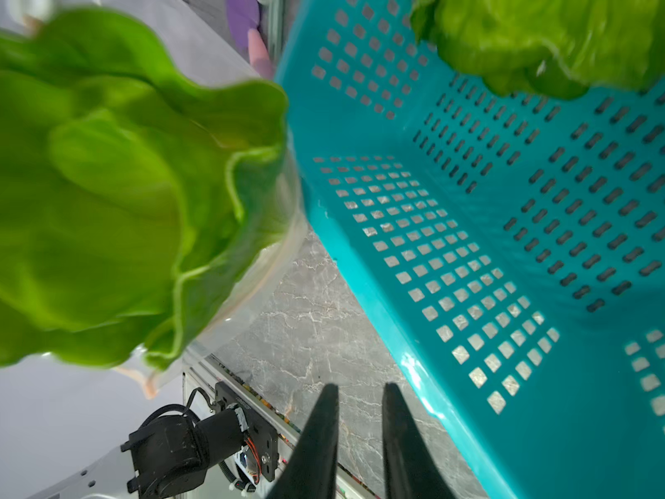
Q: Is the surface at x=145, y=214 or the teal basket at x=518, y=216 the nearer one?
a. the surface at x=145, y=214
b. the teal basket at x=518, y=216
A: a
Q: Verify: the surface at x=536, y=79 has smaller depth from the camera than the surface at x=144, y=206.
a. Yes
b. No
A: b
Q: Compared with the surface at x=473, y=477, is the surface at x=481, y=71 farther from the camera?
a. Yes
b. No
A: b
